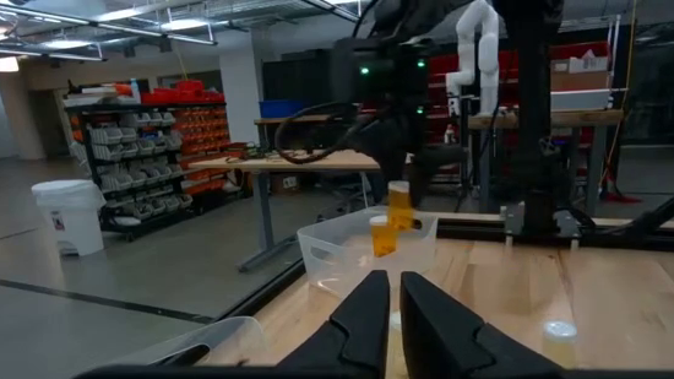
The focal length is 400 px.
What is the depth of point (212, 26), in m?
5.737
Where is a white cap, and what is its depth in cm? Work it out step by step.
Pixel: (559, 330)
Endpoints: (543, 331), (576, 331)
Span in the image = 576 - 543 = 33 px
Physical span ≈ 2.7 cm
Depth = focal length × physical span / span in the image = 400 × 2.7 / 33 = 32.7 cm
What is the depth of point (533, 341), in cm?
43.6
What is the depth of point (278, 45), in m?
5.771
